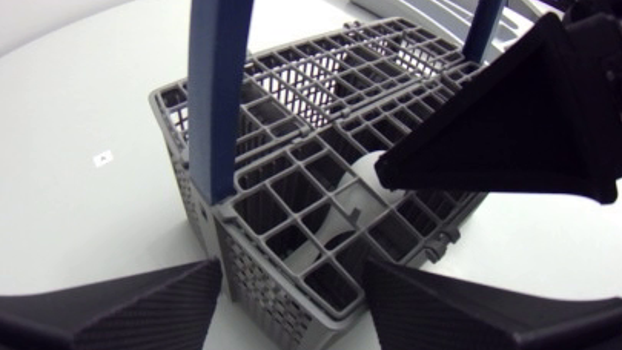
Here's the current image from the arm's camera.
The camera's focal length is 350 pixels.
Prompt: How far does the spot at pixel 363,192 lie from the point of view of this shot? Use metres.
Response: Around 0.143 metres.

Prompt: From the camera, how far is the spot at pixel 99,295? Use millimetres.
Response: That's 58 millimetres.

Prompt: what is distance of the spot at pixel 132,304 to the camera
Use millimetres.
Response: Roughly 57 millimetres.

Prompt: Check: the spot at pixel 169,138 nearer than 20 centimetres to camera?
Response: Yes.

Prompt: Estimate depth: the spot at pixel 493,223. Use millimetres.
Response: Approximately 291 millimetres.

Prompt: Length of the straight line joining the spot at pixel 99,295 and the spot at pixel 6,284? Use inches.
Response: Looks like 9.6 inches.

